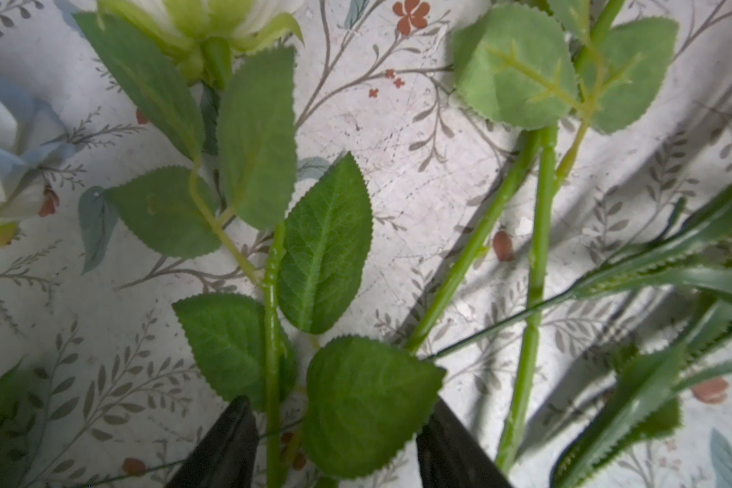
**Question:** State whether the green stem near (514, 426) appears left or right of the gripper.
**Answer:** right

